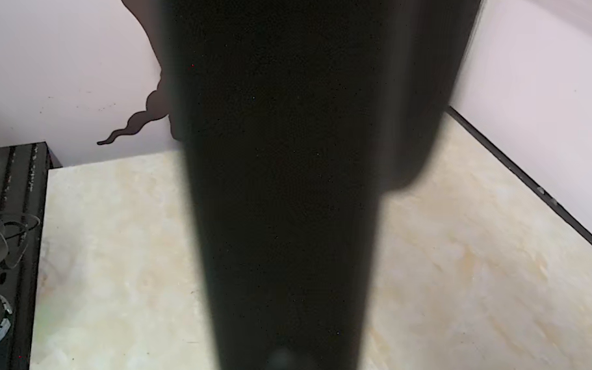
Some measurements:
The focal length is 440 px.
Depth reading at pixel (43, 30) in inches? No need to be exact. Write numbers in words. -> Twenty-three inches
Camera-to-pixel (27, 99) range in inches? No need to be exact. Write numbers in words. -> Twenty-five inches
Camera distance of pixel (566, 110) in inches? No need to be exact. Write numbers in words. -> Twenty-six inches
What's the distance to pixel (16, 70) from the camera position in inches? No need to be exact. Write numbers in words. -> Twenty-four inches
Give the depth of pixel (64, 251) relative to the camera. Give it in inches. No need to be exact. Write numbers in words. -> Twenty-one inches
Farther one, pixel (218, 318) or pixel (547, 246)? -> Pixel (547, 246)
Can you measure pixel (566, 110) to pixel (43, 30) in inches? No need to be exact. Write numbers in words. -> Thirty inches
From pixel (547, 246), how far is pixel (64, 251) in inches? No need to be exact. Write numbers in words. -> Twenty-five inches
